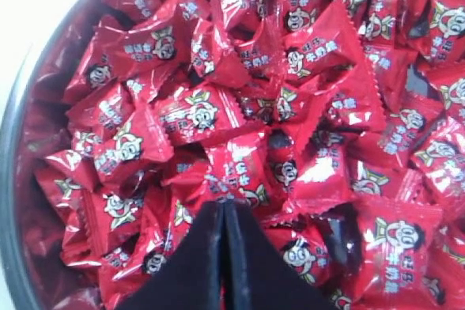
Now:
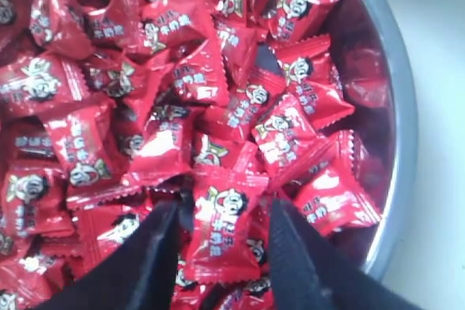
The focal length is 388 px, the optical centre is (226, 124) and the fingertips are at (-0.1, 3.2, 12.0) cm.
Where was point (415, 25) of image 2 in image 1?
out of view
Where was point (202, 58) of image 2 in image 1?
[354, 82]
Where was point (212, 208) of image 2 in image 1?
[383, 240]
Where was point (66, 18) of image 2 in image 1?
[228, 50]
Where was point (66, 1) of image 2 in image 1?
[226, 34]
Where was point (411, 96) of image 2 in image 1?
out of view
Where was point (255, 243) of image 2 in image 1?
[429, 281]
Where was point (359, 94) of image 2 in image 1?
out of view
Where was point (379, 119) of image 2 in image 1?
out of view
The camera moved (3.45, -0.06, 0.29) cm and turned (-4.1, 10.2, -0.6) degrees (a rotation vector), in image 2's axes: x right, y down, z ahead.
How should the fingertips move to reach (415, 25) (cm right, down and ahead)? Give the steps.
In image 1: out of view, so can't triangulate
Depth ~ 19.0 cm
Right of the camera ~ 9.1 cm
Down from the camera ~ -4.8 cm
Offset = (right, down, depth) - fingertips = (9.1, -4.8, 19.0) - (-0.1, 3.2, 12.0) = (9.2, -8.0, 7.0) cm
Between the fingers? no
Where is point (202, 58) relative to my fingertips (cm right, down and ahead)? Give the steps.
In image 1: (354, 82)
Lens distortion: small
Without the rotation = (354, 82) rotated by (4.1, -10.2, 0.6) degrees = (282, 57)
Disparity in x = 282 - 202 = 80 px
Pixels from centre = 282 - 226 = 56 px
Depth = (focal length * move right - pixels from centre * move ahead) / disparity = (388 * 3.45 - 56 * 0.29) / 80 = (1338.6 - 16.24) / 80 = 1322.36 / 80 = 16.5 cm
Right of the camera = (x - centre x) * depth / focal length = (202 - 226) * 16.5 / 388 = -1.0 cm
Down from the camera = (y - centre y) * depth / focal length = (58 - 124) * 16.5 / 388 = -2.8 cm
Offset = (right, down, depth) - fingertips = (-1.0, -2.8, 16.5) - (-0.1, 3.2, 12.0) = (-0.9, -6.0, 4.5) cm
Between the fingers? no
